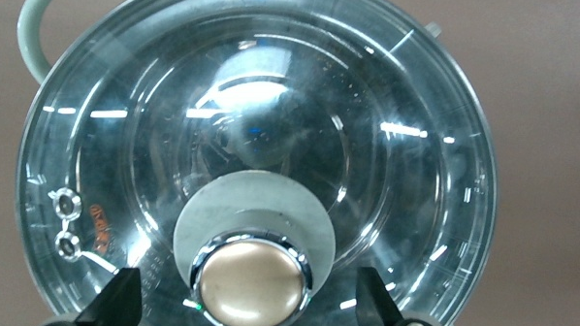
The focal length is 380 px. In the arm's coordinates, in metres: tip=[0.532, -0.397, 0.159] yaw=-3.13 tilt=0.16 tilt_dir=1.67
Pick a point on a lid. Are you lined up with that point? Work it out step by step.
Lid: at (285, 77)
Where the gripper would land: (249, 276)
Error right in the image ≈ 0.020 m
Error up in the image ≈ 0.081 m
Image right, in the arm's axes = (cos(yaw), sin(yaw)) = (cos(-3.13), sin(-3.13)) = (-1.000, -0.012)
Image up, in the arm's axes = (-sin(yaw), cos(yaw)) = (0.012, -1.000)
Move = error right × image right + error up × image up = 0.020 × (-1.000, -0.012) + 0.081 × (0.012, -1.000) = (-0.019, -0.081) m
Goal = tip + move = (0.532, -0.397) + (-0.019, -0.081) = (0.513, -0.478) m
Distance to move = √((-0.019)² + (-0.081)²) = 0.083 m
Lined up (within 0.02 m)? 0.083 ≥ 0.02, so no
